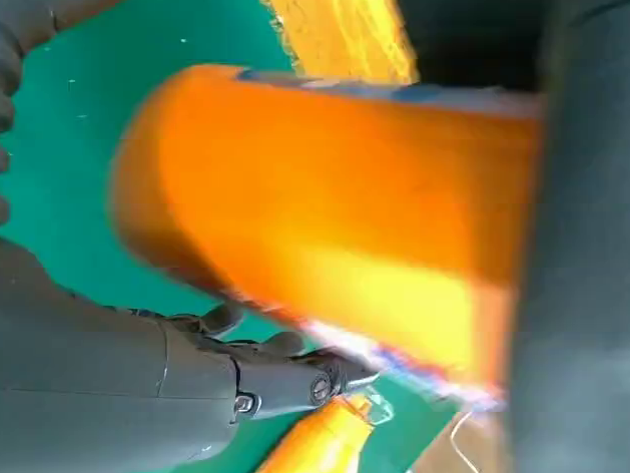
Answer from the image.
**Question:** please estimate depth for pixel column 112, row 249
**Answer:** Roughly 241 mm from the viewpoint.

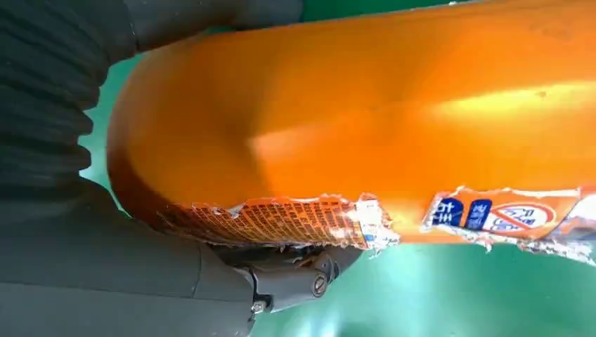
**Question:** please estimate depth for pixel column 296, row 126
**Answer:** Roughly 76 mm from the viewpoint.

